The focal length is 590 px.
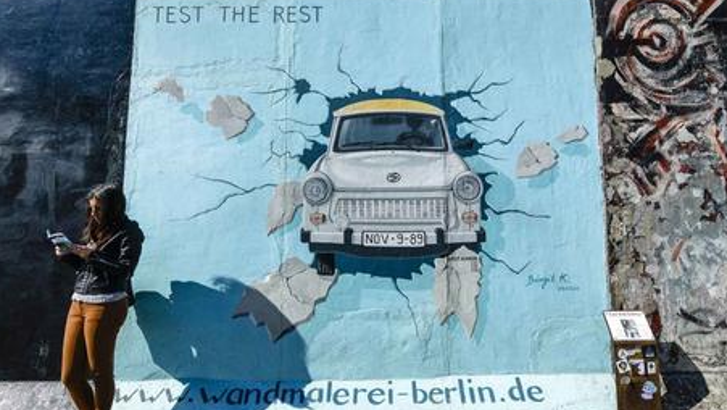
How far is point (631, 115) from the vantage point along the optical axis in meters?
4.81

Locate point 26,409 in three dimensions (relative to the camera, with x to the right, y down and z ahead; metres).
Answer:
(-2.47, 1.50, 4.55)

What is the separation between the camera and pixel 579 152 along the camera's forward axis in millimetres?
4781

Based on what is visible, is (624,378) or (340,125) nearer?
(624,378)

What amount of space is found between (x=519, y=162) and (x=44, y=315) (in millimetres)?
3938

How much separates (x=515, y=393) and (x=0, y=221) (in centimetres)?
425

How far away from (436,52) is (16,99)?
350 cm

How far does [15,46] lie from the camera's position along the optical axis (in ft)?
16.8

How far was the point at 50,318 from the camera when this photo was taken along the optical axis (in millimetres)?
4755

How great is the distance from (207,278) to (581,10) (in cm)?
384

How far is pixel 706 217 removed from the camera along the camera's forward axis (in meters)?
4.67

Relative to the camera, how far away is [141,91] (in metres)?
5.00

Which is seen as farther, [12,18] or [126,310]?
[12,18]

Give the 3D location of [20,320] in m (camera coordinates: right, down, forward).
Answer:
(-2.65, 0.89, 4.77)

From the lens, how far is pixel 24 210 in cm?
490

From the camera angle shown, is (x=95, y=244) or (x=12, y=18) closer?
(x=95, y=244)

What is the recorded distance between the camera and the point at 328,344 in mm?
4665

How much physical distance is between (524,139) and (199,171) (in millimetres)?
2677

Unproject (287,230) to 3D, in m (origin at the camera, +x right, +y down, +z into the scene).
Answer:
(-0.60, 0.20, 4.80)

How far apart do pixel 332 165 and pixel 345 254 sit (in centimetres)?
72

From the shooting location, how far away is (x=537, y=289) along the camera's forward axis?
4644mm
